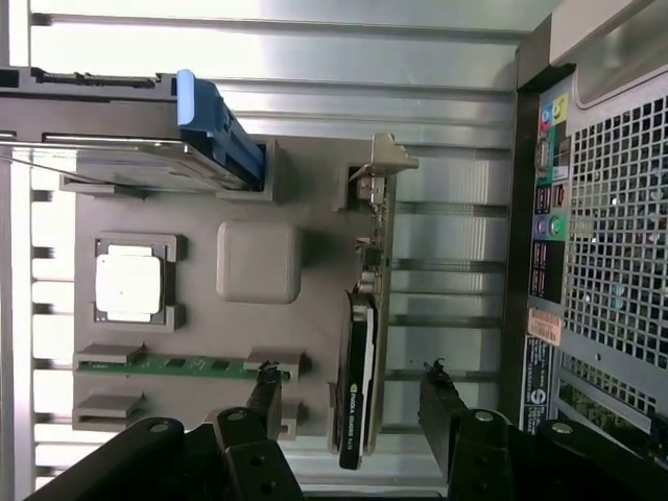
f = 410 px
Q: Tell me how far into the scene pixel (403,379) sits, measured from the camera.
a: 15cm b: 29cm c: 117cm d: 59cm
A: b: 29cm
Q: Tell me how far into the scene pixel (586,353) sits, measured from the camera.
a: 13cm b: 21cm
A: b: 21cm
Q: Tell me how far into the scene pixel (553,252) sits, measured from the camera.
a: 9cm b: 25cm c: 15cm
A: b: 25cm
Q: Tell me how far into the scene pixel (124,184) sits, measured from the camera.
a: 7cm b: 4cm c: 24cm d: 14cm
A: c: 24cm
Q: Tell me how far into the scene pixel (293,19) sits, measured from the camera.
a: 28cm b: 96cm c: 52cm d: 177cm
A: a: 28cm
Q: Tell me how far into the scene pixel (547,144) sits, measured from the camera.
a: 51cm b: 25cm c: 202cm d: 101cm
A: b: 25cm
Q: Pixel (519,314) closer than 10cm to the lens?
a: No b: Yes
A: a: No
